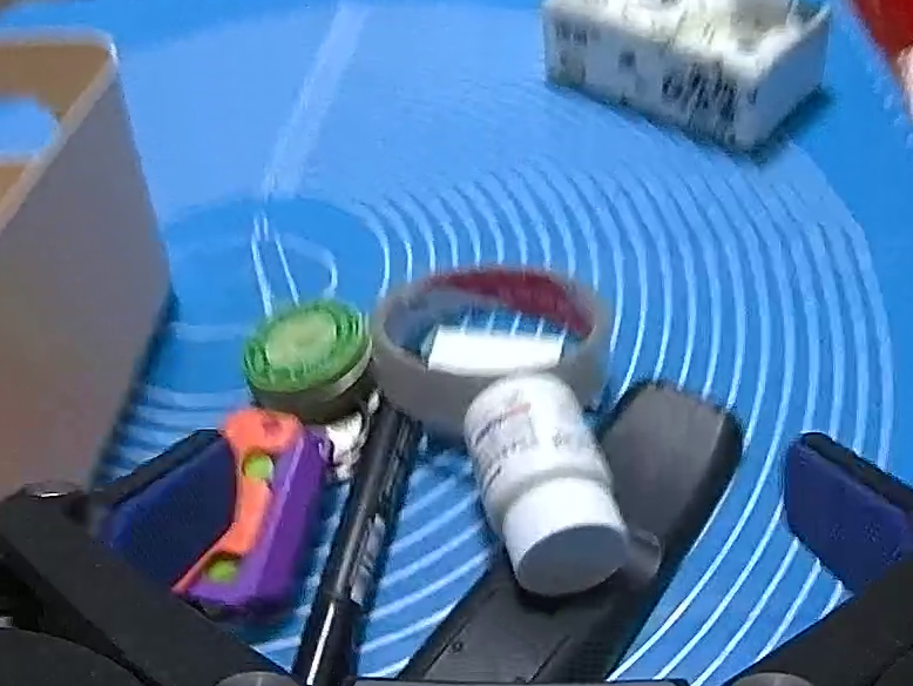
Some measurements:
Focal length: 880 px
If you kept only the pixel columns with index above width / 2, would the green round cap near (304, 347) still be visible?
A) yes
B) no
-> B) no
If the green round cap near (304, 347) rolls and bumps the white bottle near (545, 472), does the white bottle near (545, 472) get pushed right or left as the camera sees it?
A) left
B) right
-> B) right
